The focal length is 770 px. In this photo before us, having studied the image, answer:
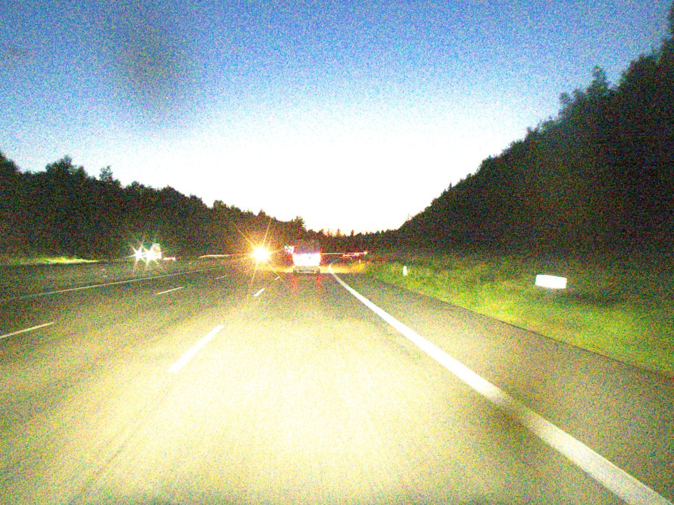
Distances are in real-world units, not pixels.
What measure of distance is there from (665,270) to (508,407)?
13637 millimetres

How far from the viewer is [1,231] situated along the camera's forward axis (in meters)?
78.7

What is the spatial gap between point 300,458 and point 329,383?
342cm

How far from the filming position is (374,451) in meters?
6.16

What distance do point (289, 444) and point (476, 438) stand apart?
161cm

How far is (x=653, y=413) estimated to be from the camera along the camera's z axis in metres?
7.90

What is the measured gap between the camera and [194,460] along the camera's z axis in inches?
226

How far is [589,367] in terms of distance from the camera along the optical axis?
36.6 ft

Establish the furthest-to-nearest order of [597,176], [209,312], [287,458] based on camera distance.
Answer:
[597,176]
[209,312]
[287,458]

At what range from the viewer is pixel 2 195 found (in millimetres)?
75754

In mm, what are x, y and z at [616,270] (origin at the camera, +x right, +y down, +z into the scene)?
(8278, 520, 23169)

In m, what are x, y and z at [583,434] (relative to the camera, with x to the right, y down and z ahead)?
(2.18, 1.54, 6.91)

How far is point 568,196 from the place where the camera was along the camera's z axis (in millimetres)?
41699

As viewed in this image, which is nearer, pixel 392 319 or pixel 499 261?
pixel 392 319

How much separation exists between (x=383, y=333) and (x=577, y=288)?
10.5 metres

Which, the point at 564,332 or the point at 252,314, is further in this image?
the point at 252,314

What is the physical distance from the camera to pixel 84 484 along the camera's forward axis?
5.18 metres

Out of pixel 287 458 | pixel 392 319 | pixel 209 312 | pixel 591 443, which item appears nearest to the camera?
pixel 287 458

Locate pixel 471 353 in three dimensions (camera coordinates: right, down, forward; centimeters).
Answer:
(220, 158, 1273)

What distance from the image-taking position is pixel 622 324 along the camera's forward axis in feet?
43.8

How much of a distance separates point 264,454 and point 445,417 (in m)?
2.30

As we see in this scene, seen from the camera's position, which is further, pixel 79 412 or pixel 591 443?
pixel 79 412

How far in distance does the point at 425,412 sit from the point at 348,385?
1803 millimetres
